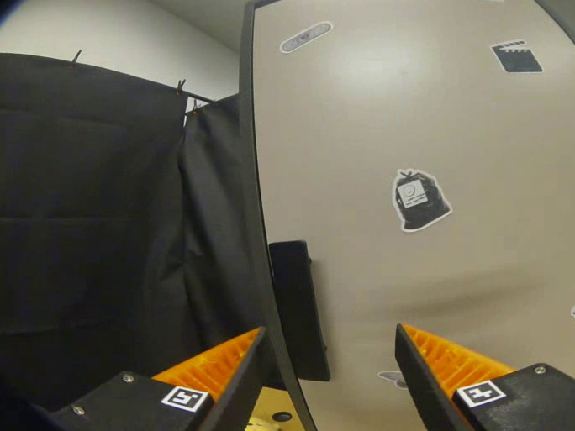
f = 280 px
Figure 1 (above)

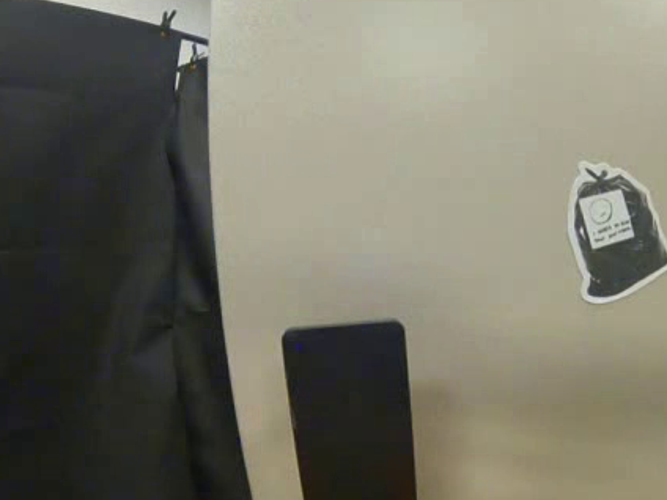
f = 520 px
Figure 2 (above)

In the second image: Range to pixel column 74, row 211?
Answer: Around 1124 millimetres.
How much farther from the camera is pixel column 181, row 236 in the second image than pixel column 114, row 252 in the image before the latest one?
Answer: 346 millimetres.
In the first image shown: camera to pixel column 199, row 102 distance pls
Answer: Around 1616 millimetres.
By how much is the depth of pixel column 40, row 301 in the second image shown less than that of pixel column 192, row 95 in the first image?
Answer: 532 millimetres.
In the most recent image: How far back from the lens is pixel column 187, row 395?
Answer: Around 1169 millimetres.
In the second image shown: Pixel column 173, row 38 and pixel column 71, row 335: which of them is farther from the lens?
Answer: Pixel column 173, row 38.
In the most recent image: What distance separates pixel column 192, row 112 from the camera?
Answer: Around 1423 millimetres.
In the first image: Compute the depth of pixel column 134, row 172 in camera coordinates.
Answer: Around 1099 millimetres.
